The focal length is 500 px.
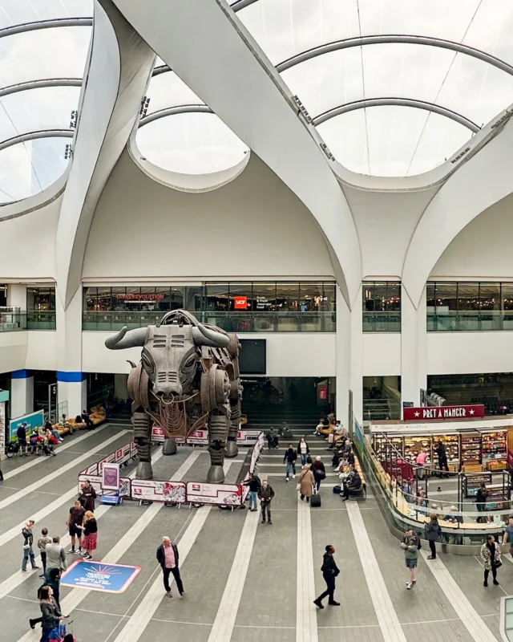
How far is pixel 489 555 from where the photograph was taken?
956 cm

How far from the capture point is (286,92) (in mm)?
16203

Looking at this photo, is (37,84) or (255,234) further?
(255,234)

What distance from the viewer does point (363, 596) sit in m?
9.22

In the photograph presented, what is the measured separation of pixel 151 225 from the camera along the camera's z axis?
78.4ft

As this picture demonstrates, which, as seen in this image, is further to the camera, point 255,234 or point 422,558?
point 255,234

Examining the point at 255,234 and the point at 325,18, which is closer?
the point at 325,18

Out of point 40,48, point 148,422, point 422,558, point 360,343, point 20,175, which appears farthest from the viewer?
point 20,175

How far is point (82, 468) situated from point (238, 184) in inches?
536

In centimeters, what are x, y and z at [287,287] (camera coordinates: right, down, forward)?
(154, -166, 2469)

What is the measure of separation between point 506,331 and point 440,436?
9.27 metres

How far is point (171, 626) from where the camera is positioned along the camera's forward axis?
8.21 metres

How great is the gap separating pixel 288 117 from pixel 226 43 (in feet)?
12.0

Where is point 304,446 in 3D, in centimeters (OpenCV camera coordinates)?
(166, 429, 1697)

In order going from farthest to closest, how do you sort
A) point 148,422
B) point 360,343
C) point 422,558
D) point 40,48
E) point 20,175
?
point 20,175
point 360,343
point 40,48
point 148,422
point 422,558

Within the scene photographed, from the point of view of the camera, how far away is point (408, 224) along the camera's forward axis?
2253cm

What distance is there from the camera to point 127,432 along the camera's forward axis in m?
23.3

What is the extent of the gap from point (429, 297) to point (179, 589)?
61.6 ft

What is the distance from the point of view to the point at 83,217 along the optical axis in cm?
2166

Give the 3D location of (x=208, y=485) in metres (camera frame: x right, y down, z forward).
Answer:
(-1.30, 4.46, 13.51)

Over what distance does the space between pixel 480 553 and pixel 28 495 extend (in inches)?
480

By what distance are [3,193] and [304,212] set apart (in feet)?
59.1

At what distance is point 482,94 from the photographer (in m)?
19.8
